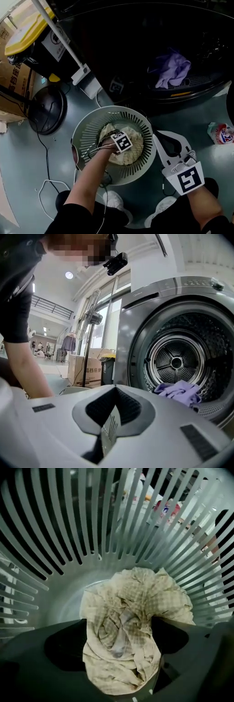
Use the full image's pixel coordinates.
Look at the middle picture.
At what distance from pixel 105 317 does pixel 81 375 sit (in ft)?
6.356

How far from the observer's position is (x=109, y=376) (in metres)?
0.818

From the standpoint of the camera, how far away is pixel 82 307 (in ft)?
11.721

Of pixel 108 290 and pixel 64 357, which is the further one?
pixel 64 357

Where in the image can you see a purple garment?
(180, 392)

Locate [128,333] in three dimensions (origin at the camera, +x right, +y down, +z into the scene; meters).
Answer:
(0.045, -0.071, 0.271)

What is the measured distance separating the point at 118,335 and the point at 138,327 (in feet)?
0.312

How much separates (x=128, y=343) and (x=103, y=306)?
281.8cm

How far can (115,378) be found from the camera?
11.07 inches

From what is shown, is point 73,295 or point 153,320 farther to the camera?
point 73,295

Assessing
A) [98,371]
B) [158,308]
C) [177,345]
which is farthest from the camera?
[98,371]

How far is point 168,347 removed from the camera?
554mm

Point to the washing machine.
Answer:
(182,362)

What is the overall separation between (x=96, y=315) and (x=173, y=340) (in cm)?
91.5

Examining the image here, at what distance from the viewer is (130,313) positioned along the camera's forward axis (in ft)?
0.917

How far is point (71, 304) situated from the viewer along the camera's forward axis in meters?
3.722

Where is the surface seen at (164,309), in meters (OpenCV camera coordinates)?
(0.169, -0.149, 0.197)

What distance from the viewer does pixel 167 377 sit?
0.519 metres

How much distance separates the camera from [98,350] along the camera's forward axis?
4.309 feet
